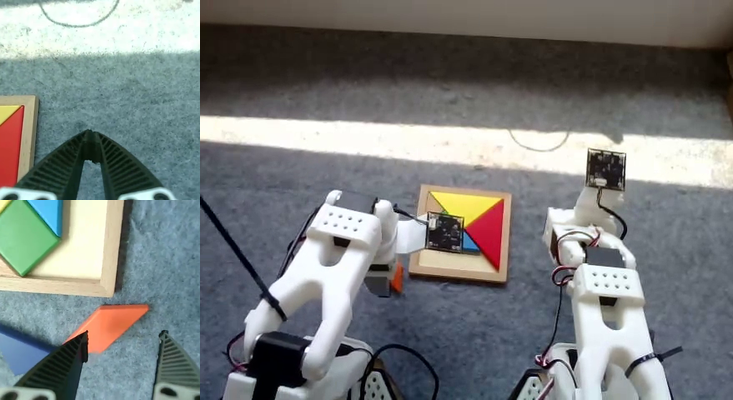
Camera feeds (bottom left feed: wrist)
Judge whether the carpet at (182, 262) lies more than 300mm away from the camera. Answer yes or no.
=> No
Judge whether the orange parallelogram at (109, 324) lies more than 300mm away from the camera. Answer yes or no.
=> No
Judge whether the wooden tray at (111, 246) lies more than 200mm away from the camera. Answer yes or no.
=> No
Judge whether the dark blue triangle at (17, 348) lies more than 80mm away from the camera. Answer yes or no.
=> Yes
Judge whether the green square at (19, 237) lies more than 60mm away from the camera. Answer yes or no.
=> Yes
Judge whether pixel (36, 211) lies more than 200mm away from the camera. Answer yes or no.
=> No
How far does pixel (132, 210) lie from the point of view of this shot?
=> About 114mm
how far is the carpet at (182, 262) from pixel (44, 209) in real life
=> About 92mm
